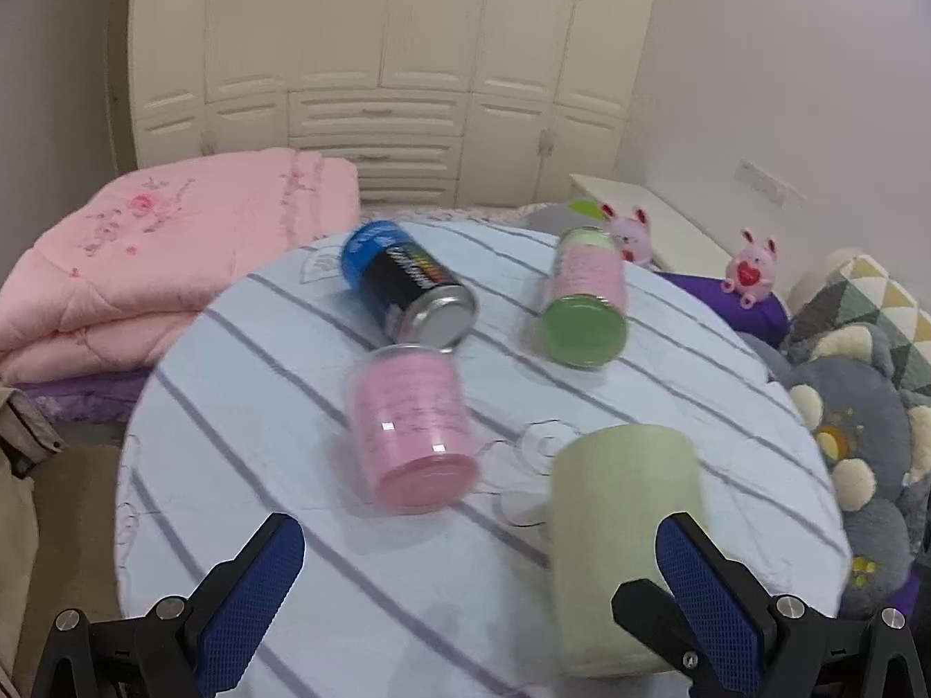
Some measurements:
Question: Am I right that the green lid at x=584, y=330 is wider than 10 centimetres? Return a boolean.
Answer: False

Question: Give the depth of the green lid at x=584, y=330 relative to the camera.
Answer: 29.6 centimetres.

